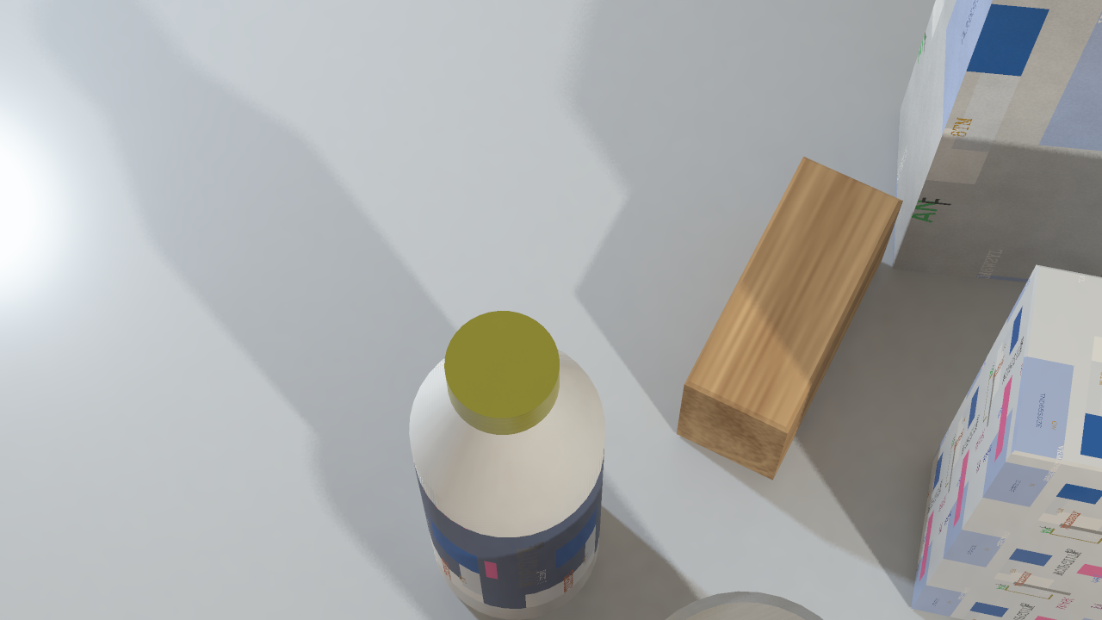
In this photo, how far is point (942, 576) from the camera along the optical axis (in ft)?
2.008

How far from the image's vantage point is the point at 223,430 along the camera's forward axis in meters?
0.678

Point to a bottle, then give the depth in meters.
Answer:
(510, 467), 0.533 meters

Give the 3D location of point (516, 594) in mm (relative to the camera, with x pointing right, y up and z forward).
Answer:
(-11, -89, 621)

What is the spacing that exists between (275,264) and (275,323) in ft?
0.074

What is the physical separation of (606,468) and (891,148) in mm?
160

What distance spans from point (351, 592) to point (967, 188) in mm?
240

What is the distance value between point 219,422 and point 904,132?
0.261m

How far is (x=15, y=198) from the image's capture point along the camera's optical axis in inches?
28.05

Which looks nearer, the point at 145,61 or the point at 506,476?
the point at 506,476

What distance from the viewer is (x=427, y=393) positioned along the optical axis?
55.2 cm

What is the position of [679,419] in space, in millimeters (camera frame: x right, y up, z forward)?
(43, -37, 661)

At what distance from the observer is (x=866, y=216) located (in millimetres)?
652

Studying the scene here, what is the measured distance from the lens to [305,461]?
2.208 feet

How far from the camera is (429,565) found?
65.9 centimetres

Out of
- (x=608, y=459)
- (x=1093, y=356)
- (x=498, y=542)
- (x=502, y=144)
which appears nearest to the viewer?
(x=1093, y=356)

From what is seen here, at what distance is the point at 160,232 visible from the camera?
70.7cm

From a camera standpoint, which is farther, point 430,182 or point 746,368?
point 430,182
